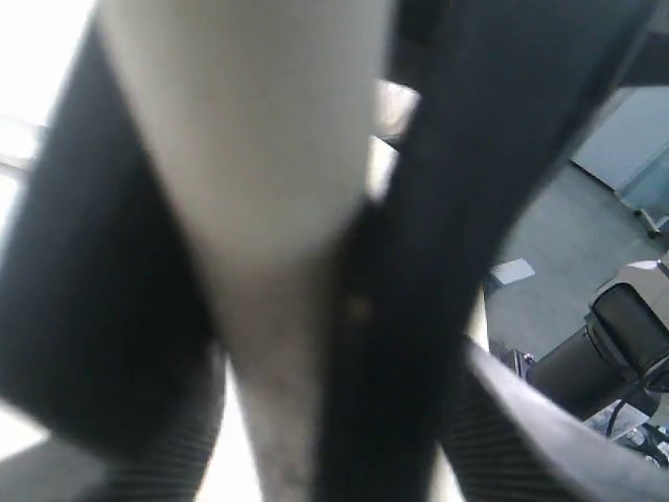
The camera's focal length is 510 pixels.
camera range to point <558, 250>: 2.95 m
point <558, 250> / point <499, 319> distance: 1.12 m
depth at point <499, 319>: 2.05 m
distance from camera to point <638, 355>: 0.47 m
